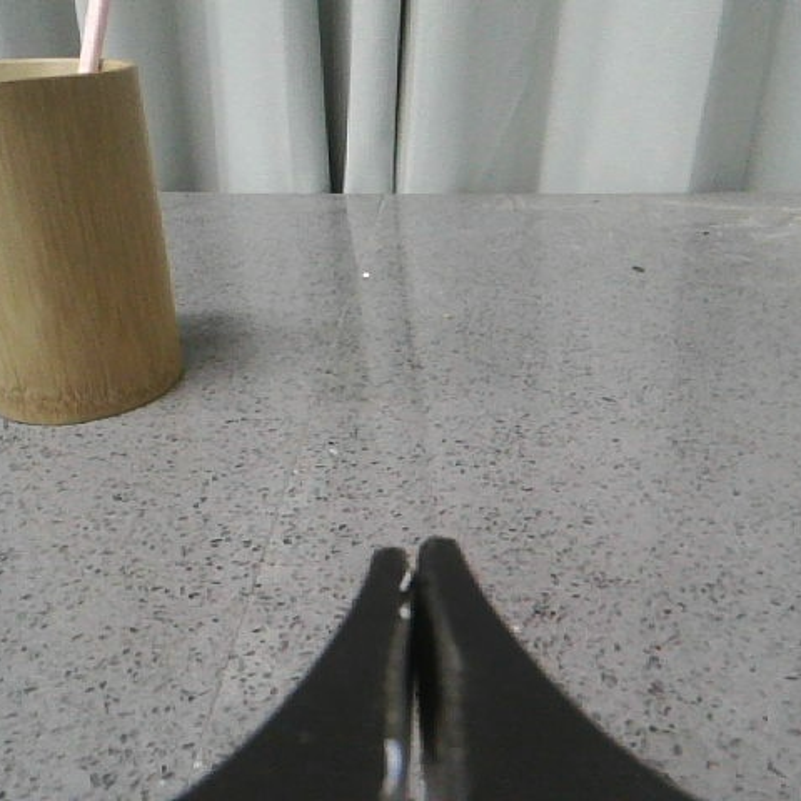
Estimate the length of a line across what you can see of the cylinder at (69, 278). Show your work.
Real size ~ 14.9 cm
Edge pixels: (11, 59), (107, 417)
Size in the image = sqrt((107 - 11)**2 + (417 - 59)**2) = 371 px
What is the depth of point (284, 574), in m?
0.243
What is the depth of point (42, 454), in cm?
30.5
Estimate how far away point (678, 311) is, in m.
0.428
